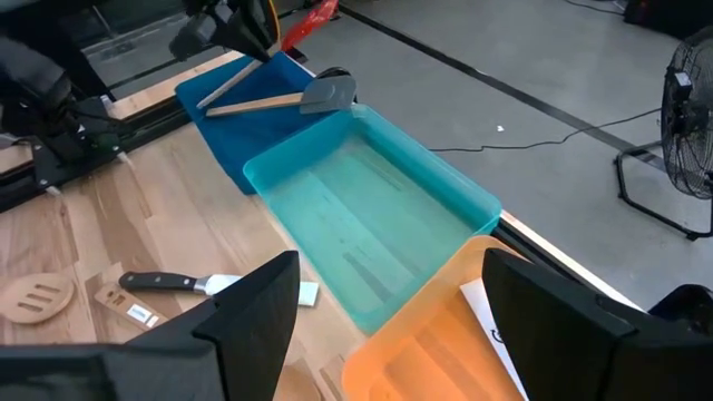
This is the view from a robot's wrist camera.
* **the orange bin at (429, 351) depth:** 34.1 cm.
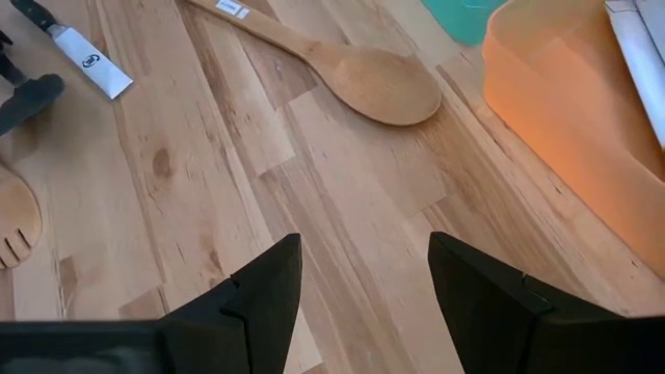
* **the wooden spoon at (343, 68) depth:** 27.8 cm.
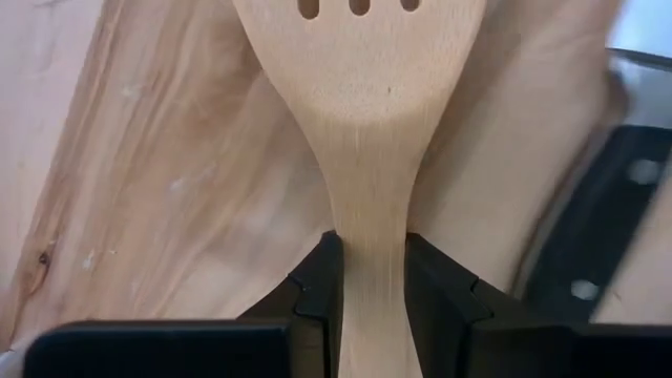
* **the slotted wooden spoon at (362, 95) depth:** 8.4 cm.
